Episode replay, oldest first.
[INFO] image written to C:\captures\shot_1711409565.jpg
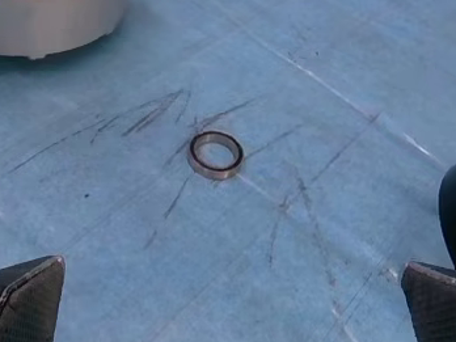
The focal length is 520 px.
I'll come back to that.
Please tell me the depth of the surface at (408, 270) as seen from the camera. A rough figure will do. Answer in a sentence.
The camera sees the surface at (408, 270) at a depth of 10 centimeters.
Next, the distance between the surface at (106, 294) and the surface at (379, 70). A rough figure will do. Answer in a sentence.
The distance separating the surface at (106, 294) and the surface at (379, 70) is roughly 17 centimeters.
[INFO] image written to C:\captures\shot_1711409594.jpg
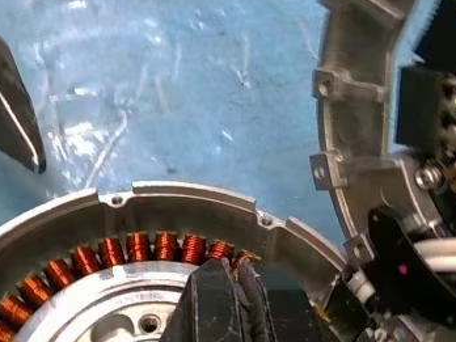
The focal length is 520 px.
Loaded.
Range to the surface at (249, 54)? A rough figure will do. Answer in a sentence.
The surface at (249, 54) is at a depth of 21 centimeters.
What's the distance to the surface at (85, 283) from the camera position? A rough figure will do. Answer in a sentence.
The camera's distance to the surface at (85, 283) comes out to 11 centimeters.
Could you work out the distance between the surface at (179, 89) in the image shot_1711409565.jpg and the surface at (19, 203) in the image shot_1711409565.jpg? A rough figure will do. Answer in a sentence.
The surface at (179, 89) in the image shot_1711409565.jpg and the surface at (19, 203) in the image shot_1711409565.jpg are 8 centimeters apart.
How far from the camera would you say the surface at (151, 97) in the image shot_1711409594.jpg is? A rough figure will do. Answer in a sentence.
The estimated depth of the surface at (151, 97) in the image shot_1711409594.jpg from the camera is 19 centimeters.
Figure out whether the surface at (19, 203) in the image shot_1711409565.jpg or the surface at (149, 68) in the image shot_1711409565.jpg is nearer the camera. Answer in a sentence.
The surface at (149, 68) in the image shot_1711409565.jpg and the surface at (19, 203) in the image shot_1711409565.jpg differ in depth, and the closer of them is the surface at (19, 203) in the image shot_1711409565.jpg.
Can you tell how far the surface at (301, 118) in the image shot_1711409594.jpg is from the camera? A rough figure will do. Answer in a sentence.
In camera coordinates, the surface at (301, 118) in the image shot_1711409594.jpg has a depth of 19 centimeters.
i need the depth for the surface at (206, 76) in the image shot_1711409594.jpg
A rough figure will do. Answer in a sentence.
The distance from the camera to the surface at (206, 76) in the image shot_1711409594.jpg is 20 centimeters.
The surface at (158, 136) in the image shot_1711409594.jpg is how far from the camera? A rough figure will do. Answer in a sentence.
Seen from the camera, the surface at (158, 136) in the image shot_1711409594.jpg lies at a depth of 18 centimeters.
